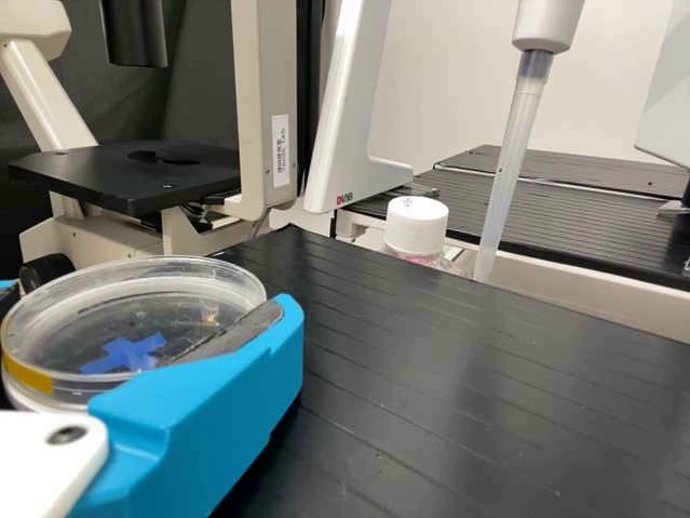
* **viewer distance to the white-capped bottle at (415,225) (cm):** 28.4
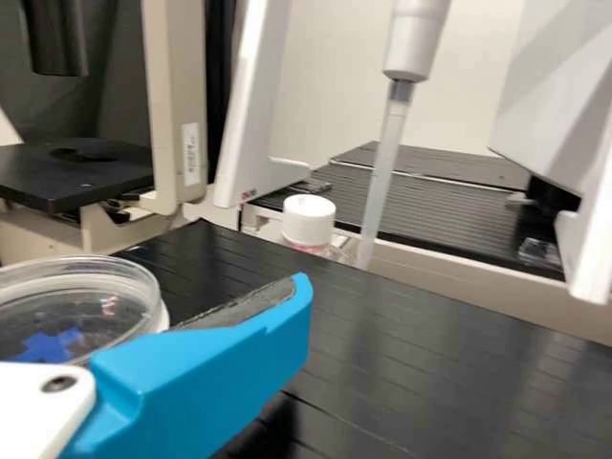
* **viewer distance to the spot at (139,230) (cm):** 40.4
